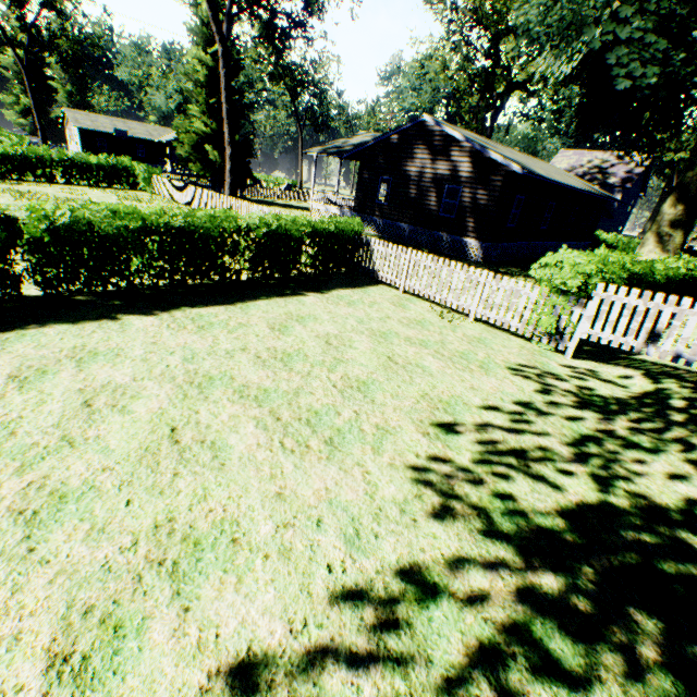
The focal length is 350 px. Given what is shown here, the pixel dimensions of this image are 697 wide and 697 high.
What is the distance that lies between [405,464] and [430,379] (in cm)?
234

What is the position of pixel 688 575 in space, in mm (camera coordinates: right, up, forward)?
(3336, -2226, 3416)

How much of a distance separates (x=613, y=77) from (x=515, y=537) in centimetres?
2493

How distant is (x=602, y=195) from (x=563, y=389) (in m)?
25.9

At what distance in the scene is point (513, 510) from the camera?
12.6 feet

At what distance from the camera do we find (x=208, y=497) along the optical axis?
11.4 feet

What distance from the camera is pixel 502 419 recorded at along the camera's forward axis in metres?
5.43

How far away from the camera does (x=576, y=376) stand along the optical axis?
285 inches

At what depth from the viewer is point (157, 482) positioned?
3.53 meters

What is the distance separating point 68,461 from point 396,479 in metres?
3.51

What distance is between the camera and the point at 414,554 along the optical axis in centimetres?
321

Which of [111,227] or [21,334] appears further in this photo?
[111,227]

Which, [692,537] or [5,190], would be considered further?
[5,190]

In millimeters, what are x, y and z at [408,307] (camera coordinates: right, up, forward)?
(1725, 1165, 9945)

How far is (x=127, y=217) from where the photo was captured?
7102 mm

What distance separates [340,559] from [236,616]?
0.91m

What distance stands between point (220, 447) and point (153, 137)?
66.7 m

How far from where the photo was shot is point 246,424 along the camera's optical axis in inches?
178

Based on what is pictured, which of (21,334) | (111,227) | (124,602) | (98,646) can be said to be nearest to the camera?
(98,646)

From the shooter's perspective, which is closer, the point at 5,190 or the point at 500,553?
the point at 500,553

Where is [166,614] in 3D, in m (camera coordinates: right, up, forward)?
(-1.33, -1.94, 2.53)

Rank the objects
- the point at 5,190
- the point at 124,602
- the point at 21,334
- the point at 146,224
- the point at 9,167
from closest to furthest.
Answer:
the point at 124,602 → the point at 21,334 → the point at 146,224 → the point at 5,190 → the point at 9,167

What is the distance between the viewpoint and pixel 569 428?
5469 millimetres
